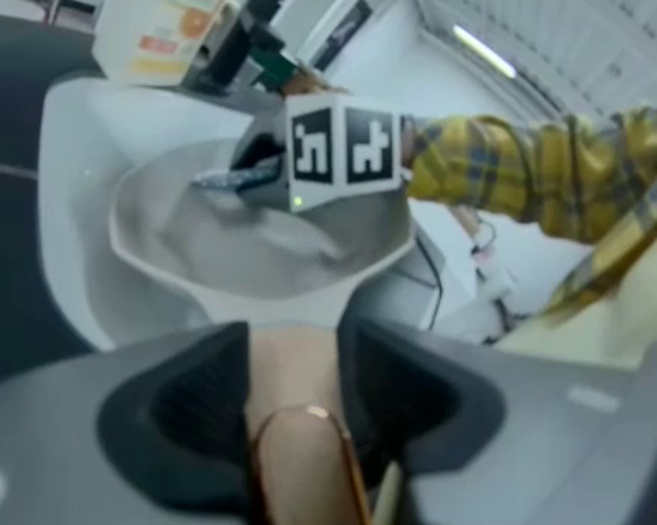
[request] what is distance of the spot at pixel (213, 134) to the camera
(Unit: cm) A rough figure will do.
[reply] About 32cm from the camera.
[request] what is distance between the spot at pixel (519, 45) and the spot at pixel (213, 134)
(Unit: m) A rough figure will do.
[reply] That's roughly 4.39m.
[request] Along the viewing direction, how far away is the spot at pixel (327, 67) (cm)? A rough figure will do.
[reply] It's about 345cm away.
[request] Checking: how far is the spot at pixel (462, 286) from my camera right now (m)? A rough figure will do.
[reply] I'd say 1.26m.
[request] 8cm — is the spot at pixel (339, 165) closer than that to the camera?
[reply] No
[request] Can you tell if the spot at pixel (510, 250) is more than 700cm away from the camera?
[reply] No
